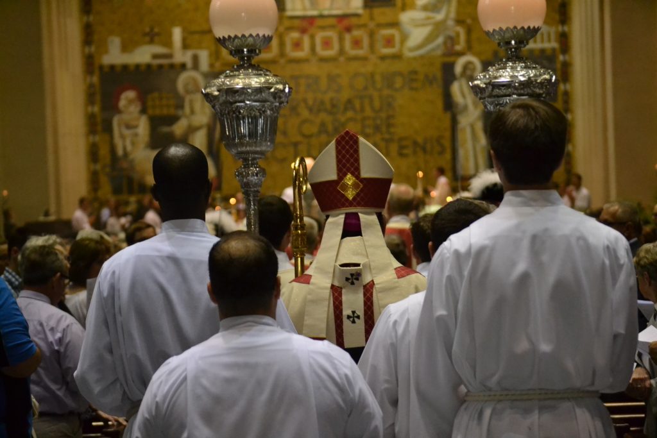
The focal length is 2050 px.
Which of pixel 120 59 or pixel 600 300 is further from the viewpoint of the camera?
pixel 120 59

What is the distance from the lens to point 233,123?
9398 millimetres

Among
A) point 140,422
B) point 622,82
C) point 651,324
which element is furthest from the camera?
point 622,82

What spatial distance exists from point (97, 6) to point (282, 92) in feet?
112

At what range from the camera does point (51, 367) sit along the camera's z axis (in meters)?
9.94

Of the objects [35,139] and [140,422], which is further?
[35,139]

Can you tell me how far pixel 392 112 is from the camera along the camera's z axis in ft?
138

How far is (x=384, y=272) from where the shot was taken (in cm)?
885

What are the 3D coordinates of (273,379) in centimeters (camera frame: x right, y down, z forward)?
(-14, 41, 529)

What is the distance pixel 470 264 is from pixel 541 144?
40 cm

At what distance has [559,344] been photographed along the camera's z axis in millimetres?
5789

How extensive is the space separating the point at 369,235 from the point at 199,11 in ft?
113

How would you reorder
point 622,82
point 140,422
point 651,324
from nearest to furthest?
point 140,422
point 651,324
point 622,82

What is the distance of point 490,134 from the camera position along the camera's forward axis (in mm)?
6078

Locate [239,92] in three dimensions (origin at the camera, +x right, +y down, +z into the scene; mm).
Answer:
(-404, -575, 9305)

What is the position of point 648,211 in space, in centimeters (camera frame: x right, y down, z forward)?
(540, -12, 3456)

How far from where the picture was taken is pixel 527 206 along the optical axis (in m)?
6.00

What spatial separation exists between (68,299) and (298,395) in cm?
672

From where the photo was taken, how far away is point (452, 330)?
5.95 m

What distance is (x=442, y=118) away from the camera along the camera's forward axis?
41.7 m

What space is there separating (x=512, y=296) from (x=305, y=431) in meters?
0.85

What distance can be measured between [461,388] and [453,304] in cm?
41

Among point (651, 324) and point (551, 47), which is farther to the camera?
point (551, 47)
